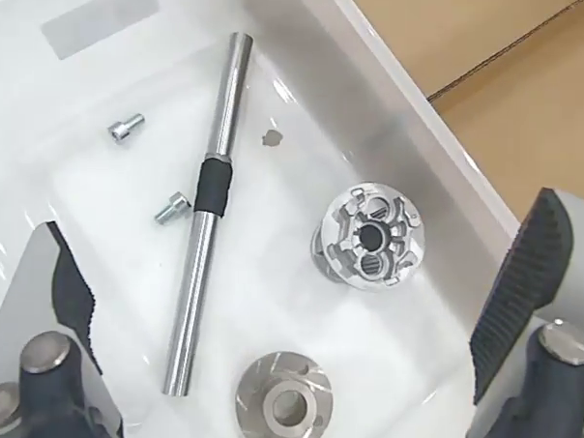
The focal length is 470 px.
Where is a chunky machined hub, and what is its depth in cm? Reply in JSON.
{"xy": [370, 249], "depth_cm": 25.0}
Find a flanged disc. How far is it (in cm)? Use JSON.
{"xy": [284, 408], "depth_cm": 26.0}
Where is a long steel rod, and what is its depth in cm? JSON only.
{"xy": [207, 224], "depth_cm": 27.1}
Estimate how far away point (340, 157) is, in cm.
31.2
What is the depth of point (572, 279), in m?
0.08
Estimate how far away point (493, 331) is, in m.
0.09
